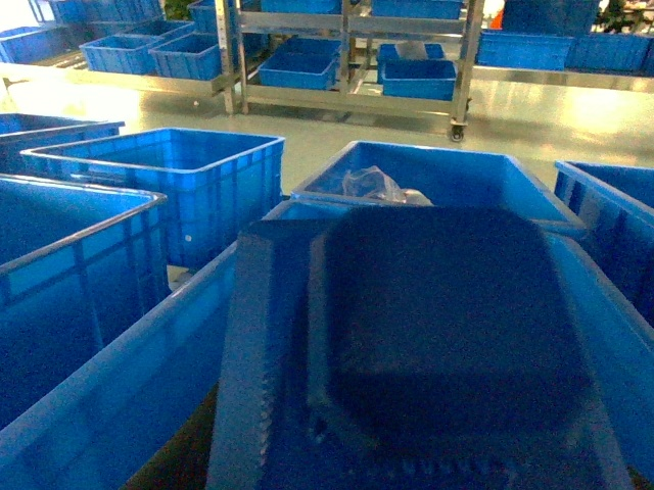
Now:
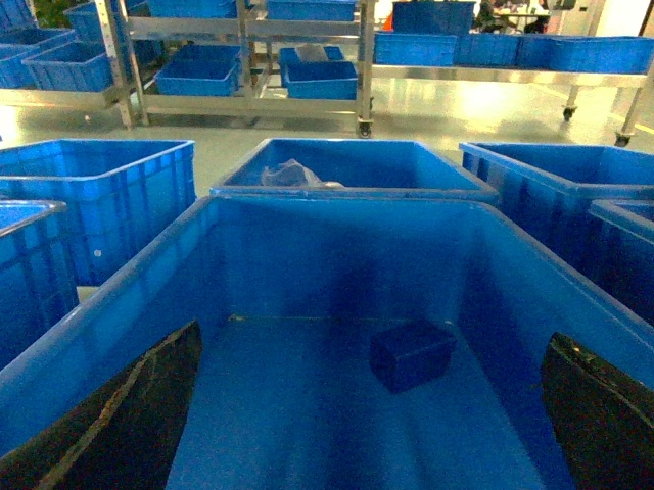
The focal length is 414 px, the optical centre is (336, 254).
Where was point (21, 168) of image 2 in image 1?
[137, 153]
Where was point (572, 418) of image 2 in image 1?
on the gripper
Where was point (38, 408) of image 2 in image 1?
[123, 388]
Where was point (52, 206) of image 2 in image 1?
[156, 198]
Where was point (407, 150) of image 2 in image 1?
[495, 165]
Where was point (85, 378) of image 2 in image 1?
[162, 365]
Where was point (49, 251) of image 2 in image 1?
[149, 237]
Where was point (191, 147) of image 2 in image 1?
[282, 143]
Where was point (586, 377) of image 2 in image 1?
on the gripper
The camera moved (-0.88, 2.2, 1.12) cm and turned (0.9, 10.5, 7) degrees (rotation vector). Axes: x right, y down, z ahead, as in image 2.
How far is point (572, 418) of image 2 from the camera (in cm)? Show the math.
In image 1: it moves with the camera, so can't triangulate
Depth: about 8.8 cm
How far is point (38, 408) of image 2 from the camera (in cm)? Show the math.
In image 1: (123, 388)
Lens distortion: small
Without the rotation = (123, 388) rotated by (-0.9, -10.5, -7) degrees = (36, 445)
Parallax in y = 445 - 408 = 37 px
Pixels from centre = 445 - 254 = 191 px
Depth = (focal length * move down - pixels from centre * move ahead) / parallax = (414 * 2.2 - 191 * 1.12) / 37 = (910.8 - 213.92) / 37 = 696.88 / 37 = 18.8 cm
